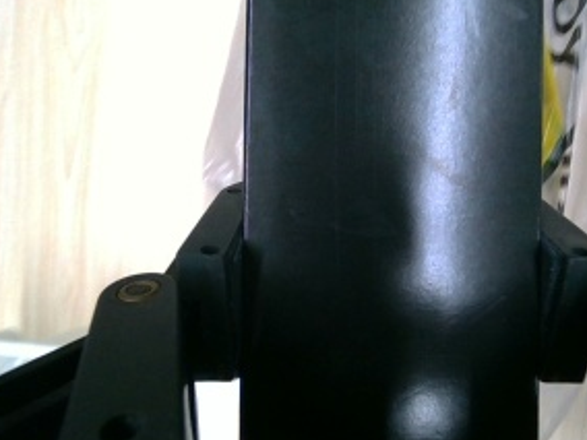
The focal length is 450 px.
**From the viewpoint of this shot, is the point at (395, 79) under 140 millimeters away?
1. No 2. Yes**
2

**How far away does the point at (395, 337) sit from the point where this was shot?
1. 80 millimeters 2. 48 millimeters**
1

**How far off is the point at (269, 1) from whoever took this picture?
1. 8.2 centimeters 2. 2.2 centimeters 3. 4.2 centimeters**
1

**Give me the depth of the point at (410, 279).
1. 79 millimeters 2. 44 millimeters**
1

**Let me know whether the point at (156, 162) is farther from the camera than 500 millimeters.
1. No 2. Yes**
1

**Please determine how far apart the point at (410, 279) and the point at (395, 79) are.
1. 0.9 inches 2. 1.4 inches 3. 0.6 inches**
2

